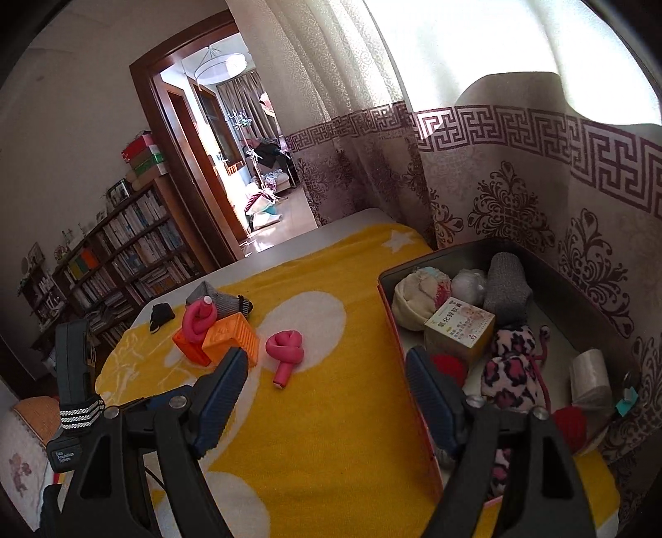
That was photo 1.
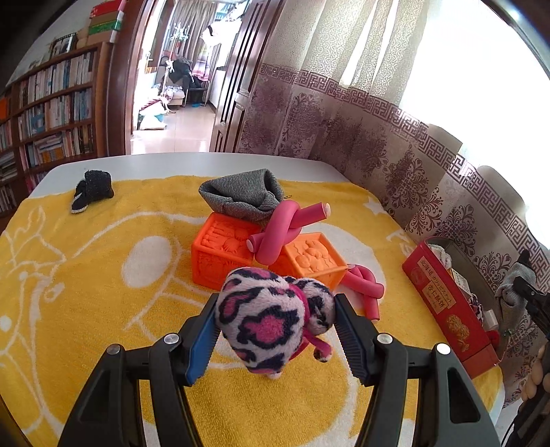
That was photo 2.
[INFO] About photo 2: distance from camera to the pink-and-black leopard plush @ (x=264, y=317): 8.9 cm.
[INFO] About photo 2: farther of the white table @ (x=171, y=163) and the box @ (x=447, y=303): The white table.
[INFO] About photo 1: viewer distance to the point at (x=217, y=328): 31.6 cm.
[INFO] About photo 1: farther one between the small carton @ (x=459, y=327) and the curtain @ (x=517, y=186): The curtain.
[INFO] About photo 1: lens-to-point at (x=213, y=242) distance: 174.0 cm.
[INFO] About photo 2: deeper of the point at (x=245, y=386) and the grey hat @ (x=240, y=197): The grey hat @ (x=240, y=197).
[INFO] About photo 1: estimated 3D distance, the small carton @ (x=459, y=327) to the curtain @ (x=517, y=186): 19.1 cm.
